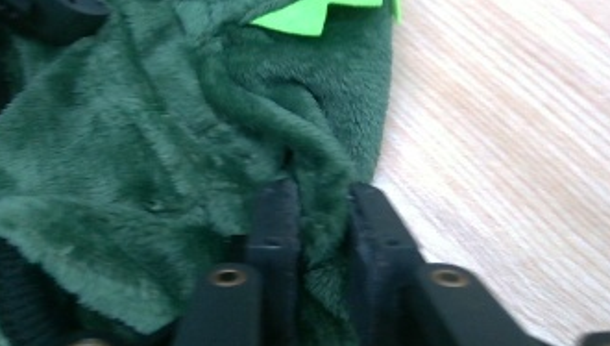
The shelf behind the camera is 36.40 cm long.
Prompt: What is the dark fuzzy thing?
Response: It is a piece of soft, plush dark green fabric, with bright green pieces at its edge.

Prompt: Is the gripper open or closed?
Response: Partly closed, pinching the fabric

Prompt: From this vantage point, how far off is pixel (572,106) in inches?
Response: 4.9

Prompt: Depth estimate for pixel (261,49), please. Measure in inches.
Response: 4.2

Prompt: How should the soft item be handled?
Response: Grip a fold of it gently and lift slowly so it doesn't snag or slip.

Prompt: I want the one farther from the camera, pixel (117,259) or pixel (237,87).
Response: pixel (237,87)

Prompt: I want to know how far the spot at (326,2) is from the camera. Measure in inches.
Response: 4.1

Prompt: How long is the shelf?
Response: 36.40 cm

